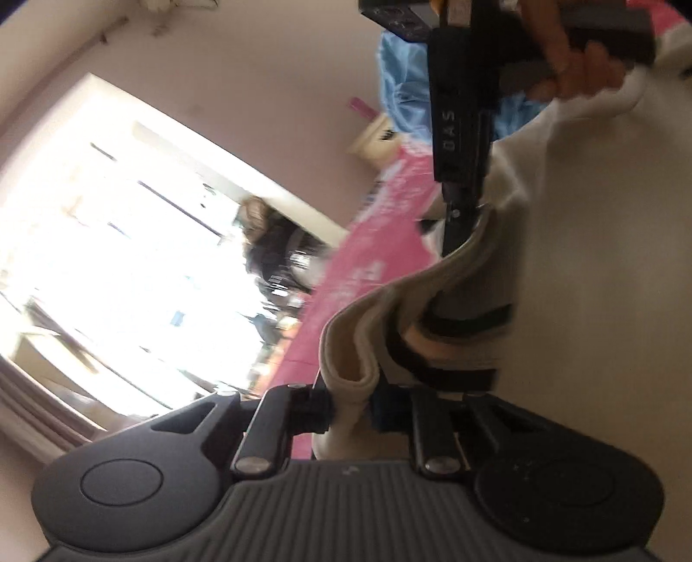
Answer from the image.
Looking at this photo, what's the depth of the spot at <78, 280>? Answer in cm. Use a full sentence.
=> The spot at <78, 280> has a depth from the camera of 242.1 cm.
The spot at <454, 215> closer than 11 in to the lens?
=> yes
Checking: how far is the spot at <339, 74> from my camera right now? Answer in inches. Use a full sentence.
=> The spot at <339, 74> appears at a camera distance of 59.9 in.
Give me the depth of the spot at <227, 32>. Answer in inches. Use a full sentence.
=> Along the camera's viewing axis, the spot at <227, 32> is 55.6 in out.
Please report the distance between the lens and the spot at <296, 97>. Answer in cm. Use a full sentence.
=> The spot at <296, 97> is at a depth of 158.0 cm.
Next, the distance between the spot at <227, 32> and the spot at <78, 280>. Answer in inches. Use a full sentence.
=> Going straight from the spot at <227, 32> to the spot at <78, 280> covers 104.8 in.
